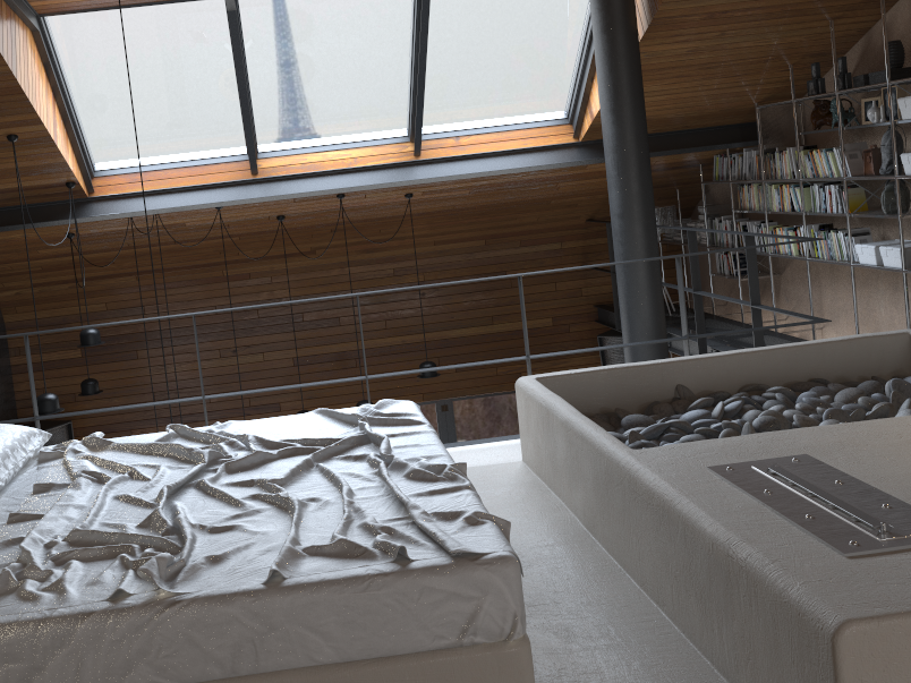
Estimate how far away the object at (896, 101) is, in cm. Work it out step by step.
Endpoints: (895, 83), (895, 119)
Physical size ≈ 22.7 cm
Apparent size = 119 - 83 = 36 px
Focal length ≈ 1000 px
Distance from the camera = focal length × physical size / apparent size = 1000 × 22.7 / 36 = 630.6 cm
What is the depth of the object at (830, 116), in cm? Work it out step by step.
Endpoints: (810, 114), (855, 114)
Physical size ≈ 31.3 cm
Apparent size = 855 - 810 = 45 px
Distance from the camera = focal length × physical size / apparent size = 1000 × 31.3 / 45 = 695.6 cm
